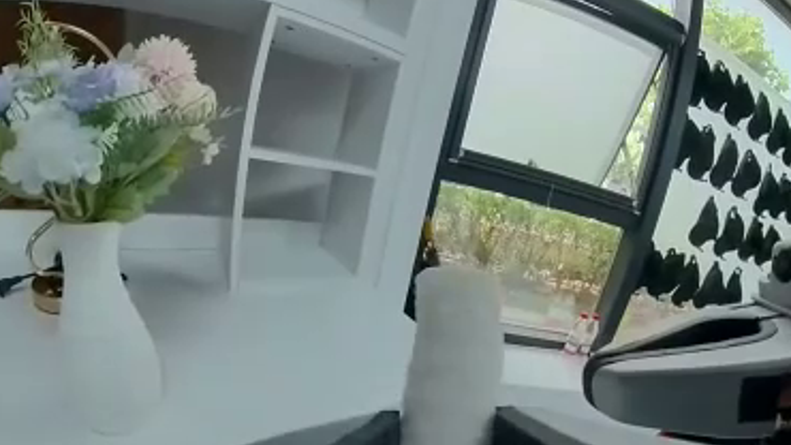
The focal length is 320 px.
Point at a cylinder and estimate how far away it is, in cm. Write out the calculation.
Location: (454, 364)
Endpoints: (404, 385), (498, 393)
Size in pixels = sqrt((498 - 404)**2 + (393 - 385)**2) = 94 px
Physical size ~ 3.1 cm
Depth = focal length * physical size / size in pixels = 320 * 3.1 / 94 = 10.6 cm
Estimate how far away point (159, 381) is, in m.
0.275
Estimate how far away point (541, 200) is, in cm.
126.1
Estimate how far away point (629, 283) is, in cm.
137.4
